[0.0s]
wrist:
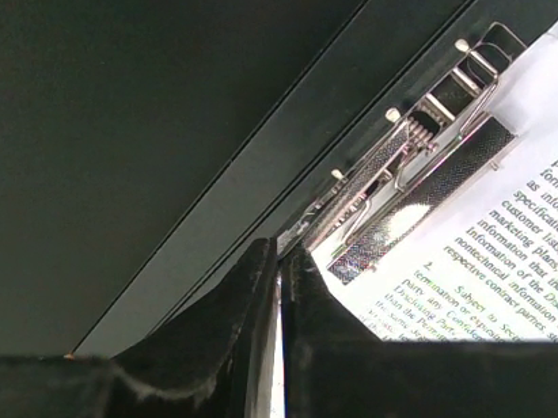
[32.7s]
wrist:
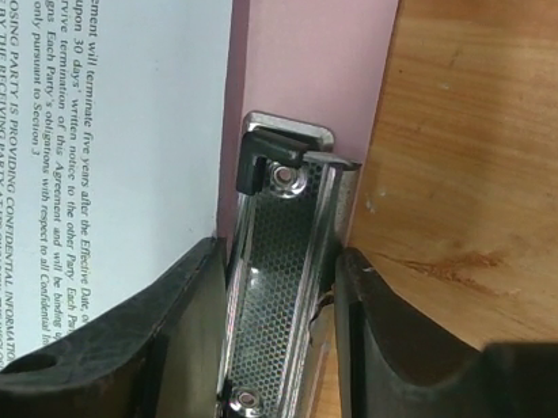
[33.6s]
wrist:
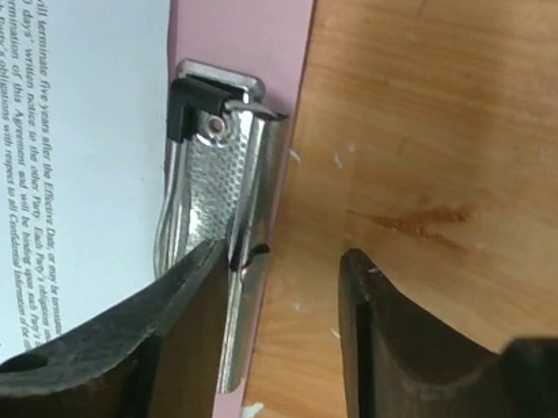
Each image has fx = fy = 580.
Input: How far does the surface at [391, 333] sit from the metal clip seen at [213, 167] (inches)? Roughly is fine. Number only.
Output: 3
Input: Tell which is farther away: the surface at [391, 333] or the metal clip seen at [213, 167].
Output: metal clip seen at [213, 167]
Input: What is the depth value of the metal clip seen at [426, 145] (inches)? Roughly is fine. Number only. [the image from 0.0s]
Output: 6
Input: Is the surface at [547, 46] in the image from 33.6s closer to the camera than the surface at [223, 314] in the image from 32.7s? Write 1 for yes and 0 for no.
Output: 1
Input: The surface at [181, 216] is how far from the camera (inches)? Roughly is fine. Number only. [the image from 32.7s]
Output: 6
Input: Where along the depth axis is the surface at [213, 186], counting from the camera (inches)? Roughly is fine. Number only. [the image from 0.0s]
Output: 7
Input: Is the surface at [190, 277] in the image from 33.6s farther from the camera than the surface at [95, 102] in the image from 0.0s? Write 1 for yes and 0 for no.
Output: 0
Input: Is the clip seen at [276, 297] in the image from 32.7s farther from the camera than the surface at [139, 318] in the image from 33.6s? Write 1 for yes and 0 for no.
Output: 1
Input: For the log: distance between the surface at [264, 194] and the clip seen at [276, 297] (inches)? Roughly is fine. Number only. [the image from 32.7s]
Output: 1
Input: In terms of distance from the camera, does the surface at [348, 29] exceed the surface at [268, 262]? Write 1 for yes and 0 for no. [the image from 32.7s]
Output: 0
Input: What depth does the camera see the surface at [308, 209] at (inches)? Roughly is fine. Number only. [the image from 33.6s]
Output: 6
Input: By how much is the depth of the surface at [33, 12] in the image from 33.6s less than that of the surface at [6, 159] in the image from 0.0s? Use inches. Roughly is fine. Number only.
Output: 2
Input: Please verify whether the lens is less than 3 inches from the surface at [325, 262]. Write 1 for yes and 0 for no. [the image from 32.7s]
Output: 0
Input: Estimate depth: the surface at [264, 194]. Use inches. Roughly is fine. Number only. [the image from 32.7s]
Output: 6
